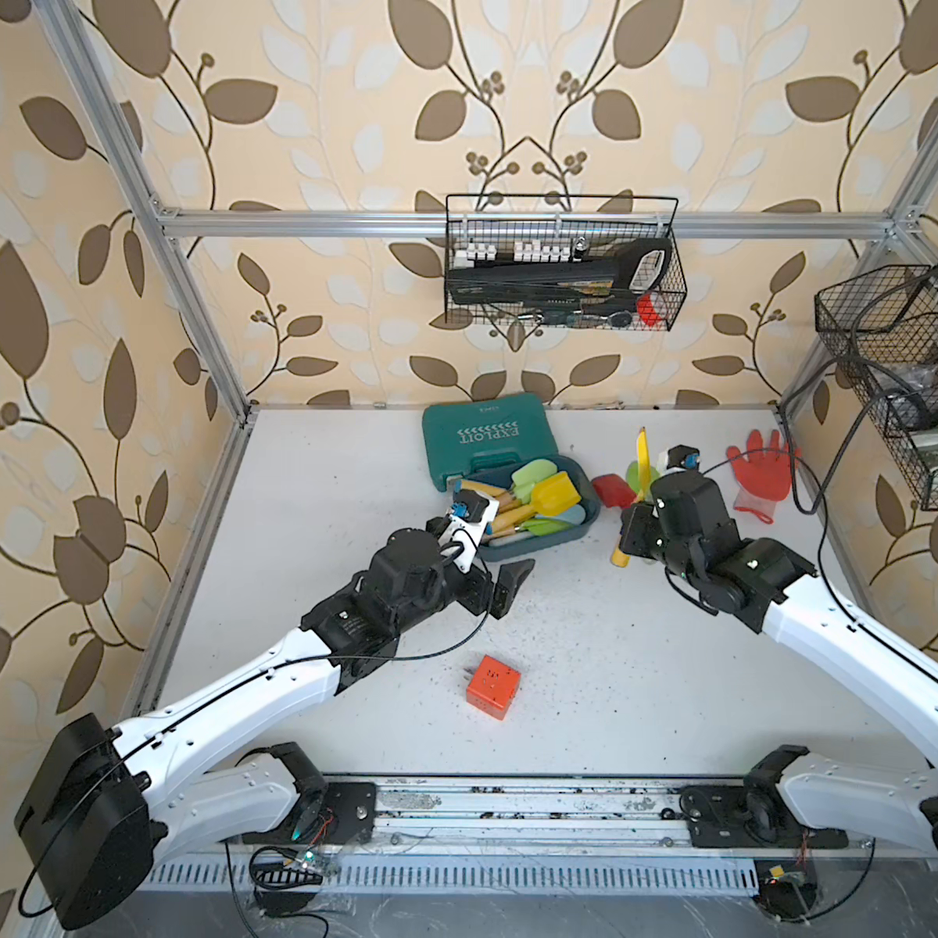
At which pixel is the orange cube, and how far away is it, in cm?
(493, 688), 80.8 cm
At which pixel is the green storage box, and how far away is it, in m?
(475, 439), 1.108 m
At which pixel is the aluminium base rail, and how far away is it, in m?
(542, 815), 0.763 m
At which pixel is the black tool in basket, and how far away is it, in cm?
(616, 274), 82.1 cm
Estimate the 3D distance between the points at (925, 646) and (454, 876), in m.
0.779
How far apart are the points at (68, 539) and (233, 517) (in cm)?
31.9
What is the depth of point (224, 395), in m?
1.211
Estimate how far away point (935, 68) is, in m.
0.779
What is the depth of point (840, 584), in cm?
97.2
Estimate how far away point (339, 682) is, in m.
0.543
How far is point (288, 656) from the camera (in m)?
0.526
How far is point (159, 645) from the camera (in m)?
0.958
